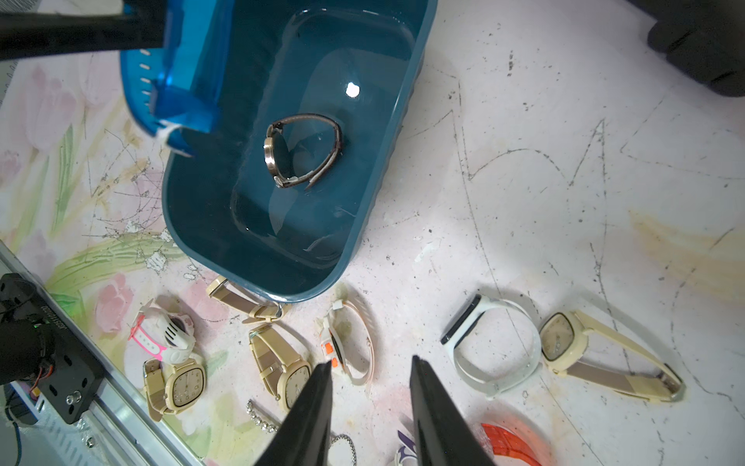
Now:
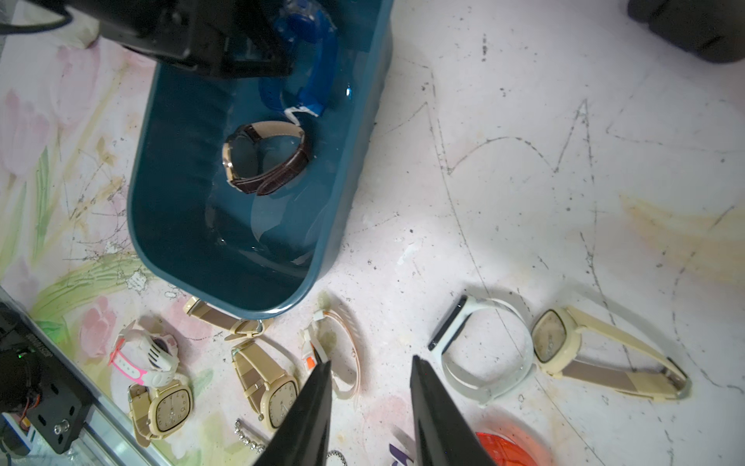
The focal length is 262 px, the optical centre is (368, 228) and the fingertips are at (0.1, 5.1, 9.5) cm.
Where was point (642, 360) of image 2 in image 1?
[640, 364]
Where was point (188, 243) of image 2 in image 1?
[214, 227]
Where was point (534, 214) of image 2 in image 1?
[548, 223]
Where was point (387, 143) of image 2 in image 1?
[412, 146]
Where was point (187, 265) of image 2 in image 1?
[217, 247]
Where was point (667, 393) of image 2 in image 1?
[662, 396]
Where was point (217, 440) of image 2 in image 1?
[227, 419]
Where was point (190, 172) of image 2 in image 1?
[220, 160]
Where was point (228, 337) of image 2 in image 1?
[246, 320]
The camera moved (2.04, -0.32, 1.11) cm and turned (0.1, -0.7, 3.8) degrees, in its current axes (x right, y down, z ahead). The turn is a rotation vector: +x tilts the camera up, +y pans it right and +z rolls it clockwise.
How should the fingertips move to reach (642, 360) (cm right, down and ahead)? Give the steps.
In image 1: (640, 364)
Lens distortion: small, but non-square pixels can throw off triangulation
Estimated depth ≈ 17.0 cm
Right of the camera ≈ 17.8 cm
Down from the camera ≈ 8.0 cm
Offset = (right, down, depth) - fingertips = (17.8, 8.0, 17.0) - (0.1, 5.1, 9.5) = (17.7, 2.9, 7.5) cm
Between the fingers? no
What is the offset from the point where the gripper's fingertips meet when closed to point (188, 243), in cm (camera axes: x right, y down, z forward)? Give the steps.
In image 1: (214, 227)
Lens distortion: small
Without the rotation = (214, 227) rotated by (-0.1, 0.7, -3.8) degrees = (219, 237)
Disparity in x = 219 - 188 = 31 px
Pixels from centre = 219 - 368 = -149 px
Depth = (focal length · move right - pixels from centre · move ahead) / disparity = (262 · 2.04 - (-149) · 1.11) / 31 = (534.48 - (-165.39)) / 31 = 699.87 / 31 = 22.6 cm
Right of the camera = (x - centre x) · depth / focal length = (188 - 368) · 22.6 / 262 = -15.5 cm
Down from the camera = (y - centre y) · depth / focal length = (243 - 228) · 22.6 / 262 = 1.3 cm
Offset = (right, down, depth) - fingertips = (-15.5, 1.3, 22.6) - (0.1, 5.1, 9.5) = (-15.6, -3.8, 13.1) cm
Between the fingers? no
